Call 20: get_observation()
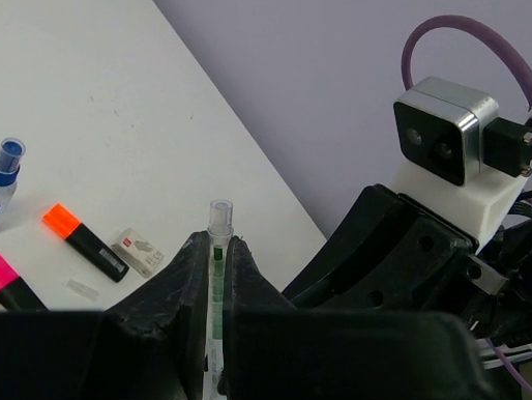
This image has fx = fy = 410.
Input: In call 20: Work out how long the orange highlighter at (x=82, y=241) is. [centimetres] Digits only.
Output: 10.4
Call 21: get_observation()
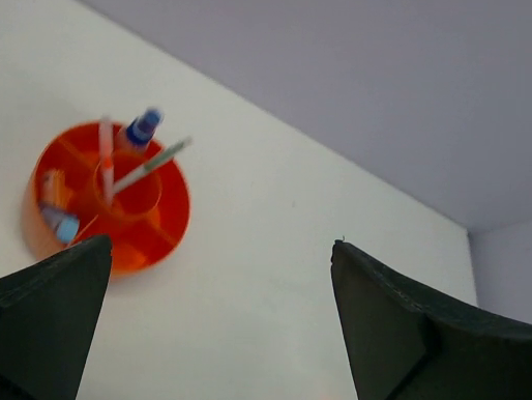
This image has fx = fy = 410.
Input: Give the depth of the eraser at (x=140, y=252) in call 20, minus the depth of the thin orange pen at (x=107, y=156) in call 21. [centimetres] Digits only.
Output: 12.4
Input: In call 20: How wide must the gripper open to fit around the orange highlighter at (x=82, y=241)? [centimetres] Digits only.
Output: 2.6
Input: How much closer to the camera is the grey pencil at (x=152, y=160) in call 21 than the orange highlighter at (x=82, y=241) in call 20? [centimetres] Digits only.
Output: 6.3
